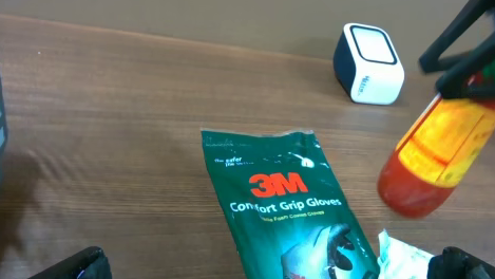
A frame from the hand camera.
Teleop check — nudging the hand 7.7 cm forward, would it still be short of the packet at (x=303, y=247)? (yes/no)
Yes.
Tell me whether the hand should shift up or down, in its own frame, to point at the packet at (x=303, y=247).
Down.
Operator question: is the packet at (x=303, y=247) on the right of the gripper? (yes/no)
Yes.
